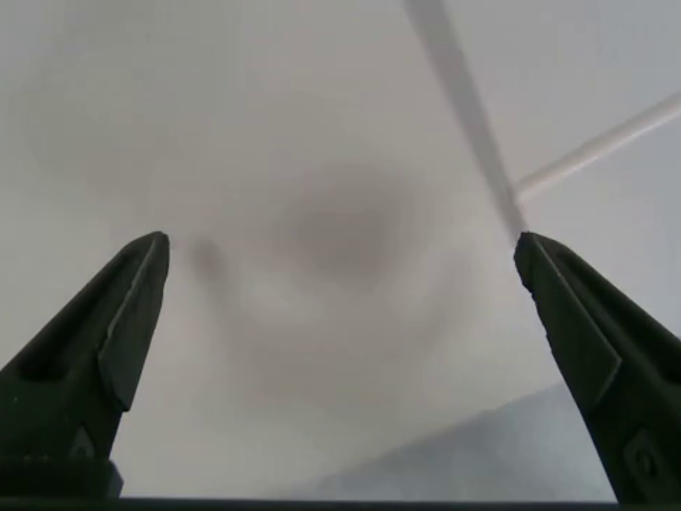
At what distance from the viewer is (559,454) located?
62.2 cm

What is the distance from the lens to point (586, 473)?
0.601 meters

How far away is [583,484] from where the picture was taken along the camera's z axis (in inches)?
23.54

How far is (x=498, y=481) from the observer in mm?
644
